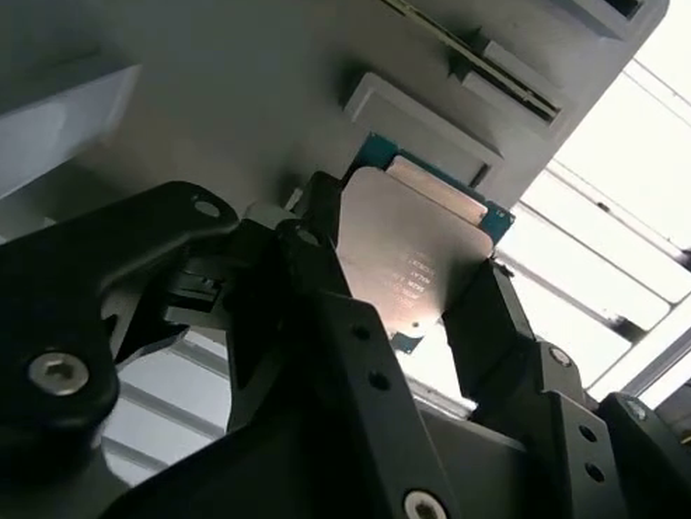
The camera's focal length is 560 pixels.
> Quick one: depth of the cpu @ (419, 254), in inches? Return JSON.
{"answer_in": 5.7}
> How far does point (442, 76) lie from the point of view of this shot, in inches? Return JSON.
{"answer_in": 7.5}
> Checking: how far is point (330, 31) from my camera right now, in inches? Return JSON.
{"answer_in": 7.3}
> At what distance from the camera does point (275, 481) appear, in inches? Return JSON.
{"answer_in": 2.6}
